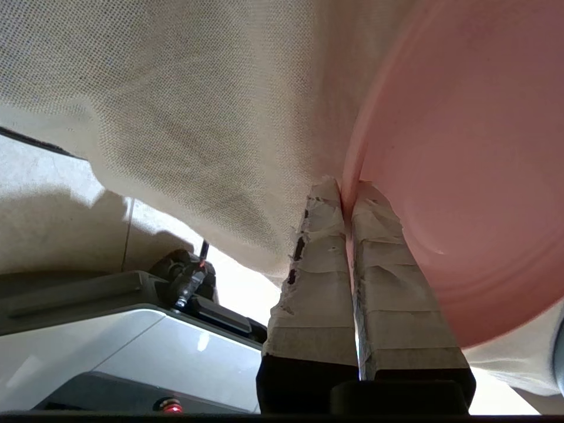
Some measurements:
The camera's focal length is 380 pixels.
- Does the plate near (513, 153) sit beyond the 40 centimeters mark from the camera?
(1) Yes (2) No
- 2
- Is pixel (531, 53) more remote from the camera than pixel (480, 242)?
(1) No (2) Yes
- 1
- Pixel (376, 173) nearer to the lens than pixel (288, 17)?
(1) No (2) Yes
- 1
